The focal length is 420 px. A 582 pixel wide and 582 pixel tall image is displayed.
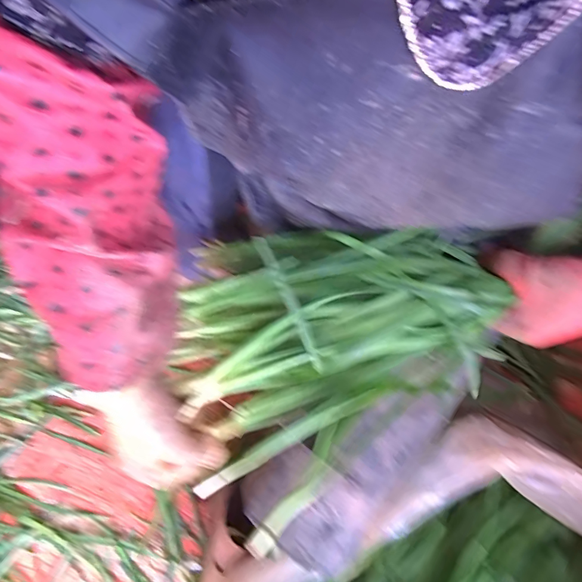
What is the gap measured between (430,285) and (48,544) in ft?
2.274

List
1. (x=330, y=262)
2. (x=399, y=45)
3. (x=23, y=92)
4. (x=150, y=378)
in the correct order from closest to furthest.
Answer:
1. (x=399, y=45)
2. (x=23, y=92)
3. (x=150, y=378)
4. (x=330, y=262)

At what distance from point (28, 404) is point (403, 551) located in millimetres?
605

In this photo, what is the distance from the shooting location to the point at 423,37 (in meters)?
0.184

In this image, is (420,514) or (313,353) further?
(420,514)

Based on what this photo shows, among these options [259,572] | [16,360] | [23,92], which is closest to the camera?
[23,92]

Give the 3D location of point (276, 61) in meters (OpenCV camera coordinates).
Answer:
(-0.008, -0.128, 0.232)

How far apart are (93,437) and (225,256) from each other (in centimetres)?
47.8

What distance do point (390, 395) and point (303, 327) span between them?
9.2 centimetres

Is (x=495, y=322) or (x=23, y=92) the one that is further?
(x=495, y=322)

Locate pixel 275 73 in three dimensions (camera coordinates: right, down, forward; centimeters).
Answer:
(-0.9, -12.4, 23.7)

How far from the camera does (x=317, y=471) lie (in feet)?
1.113

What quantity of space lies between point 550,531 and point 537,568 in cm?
4.6

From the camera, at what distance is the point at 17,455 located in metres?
0.677

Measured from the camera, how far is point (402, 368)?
348 mm

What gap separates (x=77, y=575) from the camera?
0.638m

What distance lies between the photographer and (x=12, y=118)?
0.234m

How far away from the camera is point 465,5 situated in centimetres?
17.5

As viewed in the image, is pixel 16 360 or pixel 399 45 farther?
pixel 16 360

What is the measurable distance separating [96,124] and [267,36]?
0.390 ft

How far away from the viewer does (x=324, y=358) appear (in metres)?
0.336

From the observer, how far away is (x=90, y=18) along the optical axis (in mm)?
207

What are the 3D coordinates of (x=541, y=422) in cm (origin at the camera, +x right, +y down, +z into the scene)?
(38.2, 20.0, 63.5)
